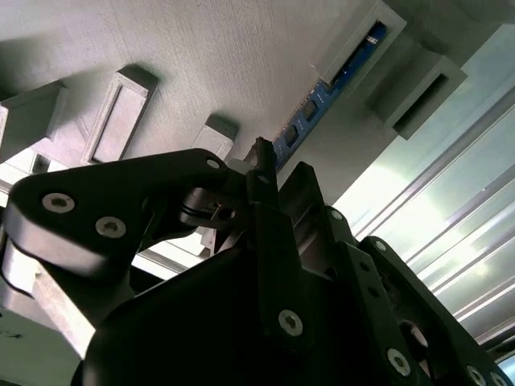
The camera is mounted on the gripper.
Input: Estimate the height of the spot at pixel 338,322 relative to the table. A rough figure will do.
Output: 11 cm.
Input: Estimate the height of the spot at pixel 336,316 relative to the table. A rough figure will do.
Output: 11 cm.
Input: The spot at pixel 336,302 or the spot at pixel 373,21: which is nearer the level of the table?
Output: The spot at pixel 373,21.
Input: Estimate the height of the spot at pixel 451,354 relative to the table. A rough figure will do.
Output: 11 cm.
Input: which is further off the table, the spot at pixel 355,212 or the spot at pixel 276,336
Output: The spot at pixel 276,336.
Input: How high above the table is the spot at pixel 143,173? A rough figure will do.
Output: 8 cm.
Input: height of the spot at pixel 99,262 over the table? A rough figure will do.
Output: 11 cm.
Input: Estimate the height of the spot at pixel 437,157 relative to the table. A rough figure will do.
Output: 0 cm.
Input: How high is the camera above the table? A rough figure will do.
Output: 16 cm.
